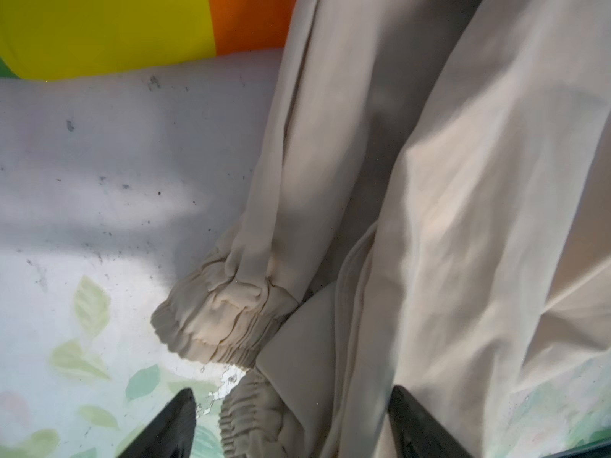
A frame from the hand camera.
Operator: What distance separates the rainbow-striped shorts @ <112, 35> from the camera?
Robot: 0.085 m
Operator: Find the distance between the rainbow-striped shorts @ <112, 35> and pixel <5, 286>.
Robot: 0.112 m
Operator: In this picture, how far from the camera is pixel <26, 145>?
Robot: 0.097 m
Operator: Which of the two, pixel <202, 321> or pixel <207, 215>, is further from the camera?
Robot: pixel <207, 215>
